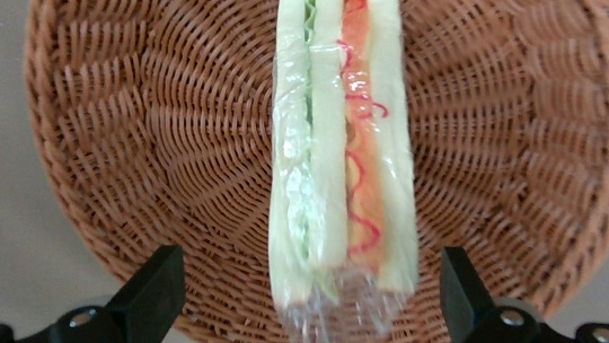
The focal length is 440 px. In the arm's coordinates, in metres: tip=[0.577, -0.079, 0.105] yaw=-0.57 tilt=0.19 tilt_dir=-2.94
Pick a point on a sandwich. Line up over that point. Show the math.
Sandwich: pixel (340, 119)
Going straight down, the gripper lands at: (315, 253)
Error right in the picture ≈ 0.009 m
Error up in the picture ≈ 0.051 m
Picture right, in the arm's axes = (cos(yaw), sin(yaw)) = (cos(-0.57), sin(-0.57)) = (0.842, -0.540)
Picture up, in the arm's axes = (-sin(yaw), cos(yaw)) = (0.540, 0.842)
Move = error right × picture right + error up × picture up = 0.009 × (0.842, -0.540) + 0.051 × (0.540, 0.842) = (0.035, 0.038) m
New position = tip + move = (0.577, -0.079) + (0.035, 0.038) = (0.612, -0.041) m
Length of the move = √(0.035² + 0.038²) = 0.052 m
Lined up before moving (within 0.02 m)? 0.052 ≥ 0.02, so no
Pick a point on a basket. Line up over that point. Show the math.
Basket: pixel (120, 95)
Going straight down, the gripper lands at: (315, 253)
Error right in the picture ≈ -0.130 m
Error up in the picture ≈ 0.036 m
Picture right, in the arm's axes = (cos(yaw), sin(yaw)) = (cos(-0.57), sin(-0.57)) = (0.842, -0.540)
Picture up, in the arm's axes = (-sin(yaw), cos(yaw)) = (0.540, 0.842)
Move = error right × picture right + error up × picture up = -0.130 × (0.842, -0.540) + 0.036 × (0.540, 0.842) = (-0.090, 0.101) m
New position = tip + move = (0.577, -0.079) + (-0.090, 0.101) = (0.487, 0.022) m
Length of the move = √((-0.090)² + 0.101²) = 0.135 m
Lined up before moving (within 0.02 m)? 0.135 ≥ 0.02, so no
